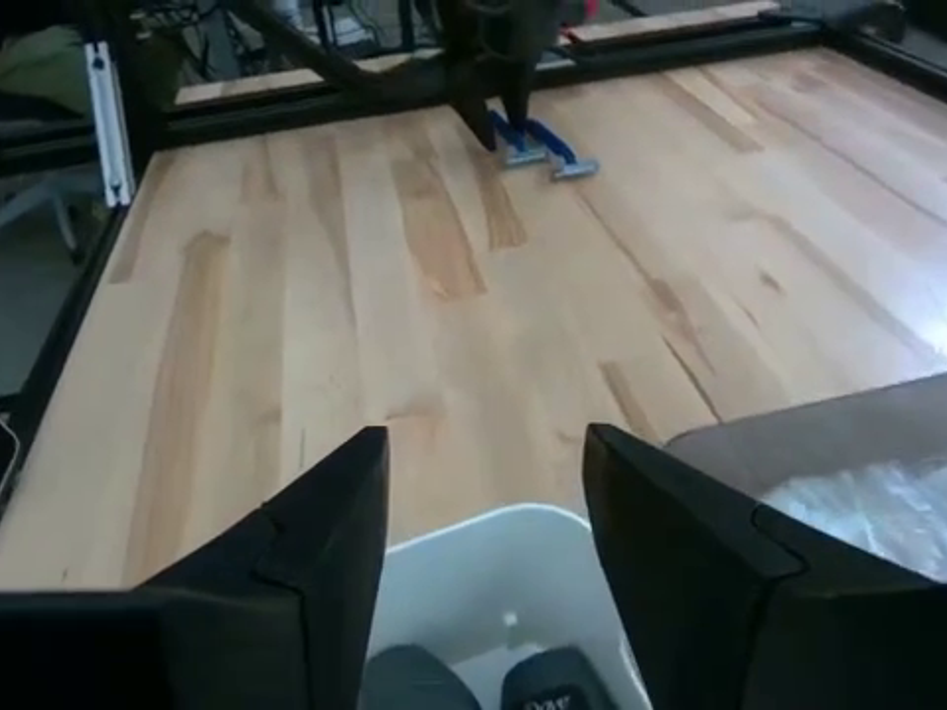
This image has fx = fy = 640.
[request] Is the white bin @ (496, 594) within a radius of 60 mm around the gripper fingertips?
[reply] no
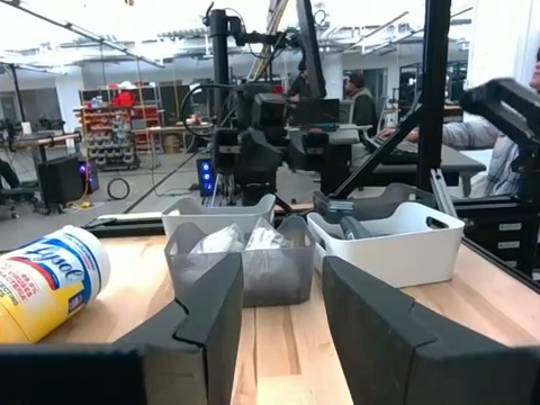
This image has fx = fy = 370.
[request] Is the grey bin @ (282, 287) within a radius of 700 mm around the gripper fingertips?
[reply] yes
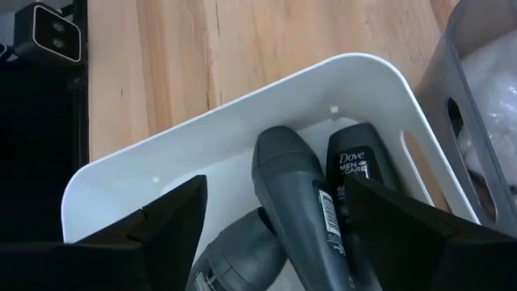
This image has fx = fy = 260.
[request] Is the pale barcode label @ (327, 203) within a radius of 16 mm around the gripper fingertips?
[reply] no
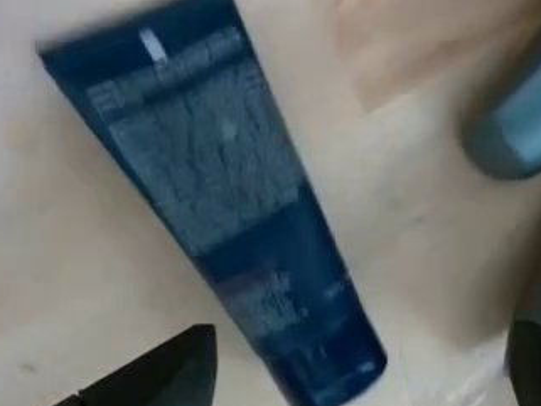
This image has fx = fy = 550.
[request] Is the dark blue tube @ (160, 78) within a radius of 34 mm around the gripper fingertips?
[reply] no
